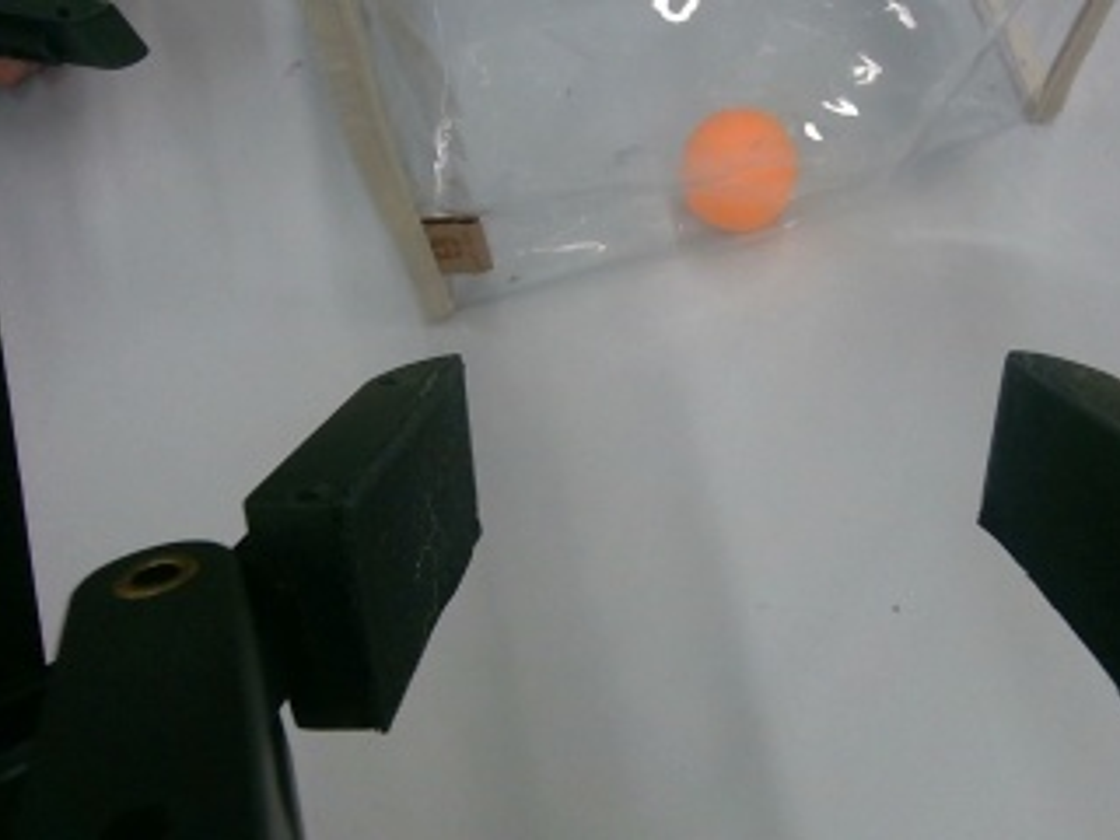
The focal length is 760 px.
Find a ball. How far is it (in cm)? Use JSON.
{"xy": [740, 169], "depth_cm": 28.9}
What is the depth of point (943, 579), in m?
0.263
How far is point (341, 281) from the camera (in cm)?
28.7
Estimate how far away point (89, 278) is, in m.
0.290
